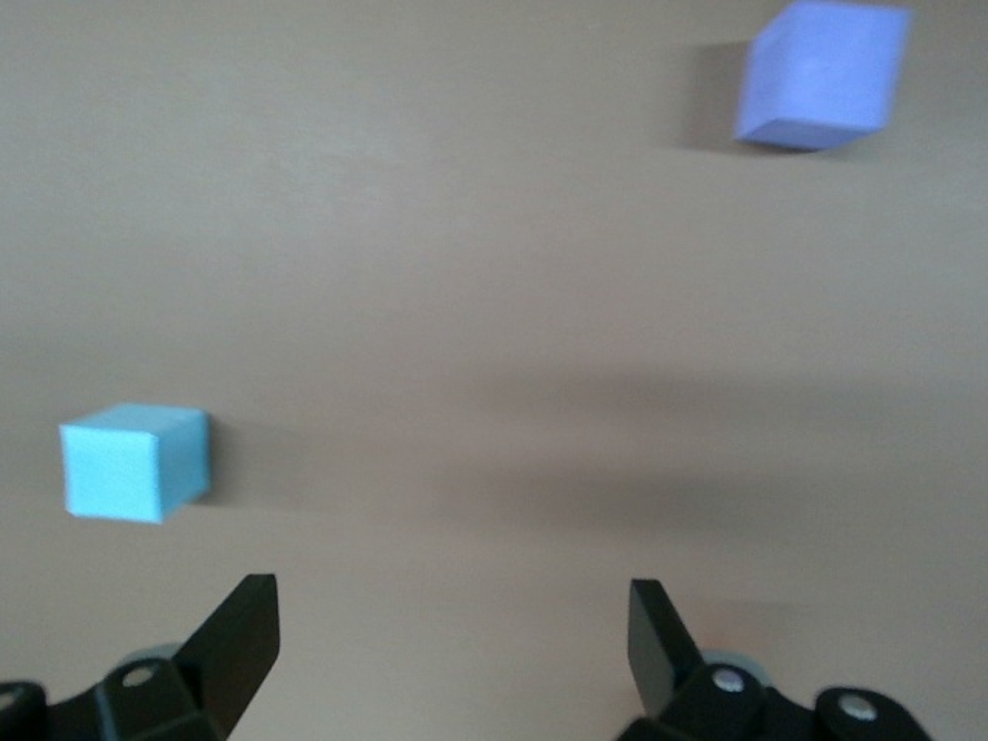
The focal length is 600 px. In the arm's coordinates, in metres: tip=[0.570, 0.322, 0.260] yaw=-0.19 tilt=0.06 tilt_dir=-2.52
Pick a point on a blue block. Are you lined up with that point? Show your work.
Blue block: at (825, 62)
Going straight down, the gripper lands at: (495, 397)
Gap right in the picture ~ 0.182 m
Gap up in the picture ~ 0.197 m
Picture right, in the arm's axes = (cos(yaw), sin(yaw)) = (cos(-0.19), sin(-0.19)) = (0.982, -0.189)
Picture up, in the arm's axes = (-sin(yaw), cos(yaw)) = (0.189, 0.982)
Move = gap right * picture right + gap up * picture up = 0.182 * (0.982, -0.189) + 0.197 * (0.189, 0.982) = (0.216, 0.159) m
New position = tip + move = (0.570, 0.322) + (0.216, 0.159) = (0.786, 0.481) m
Distance to move = sqrt(0.216**2 + 0.159**2) = 0.268 m
Lined up (within 0.02 m)? 0.268 >= 0.02, so no
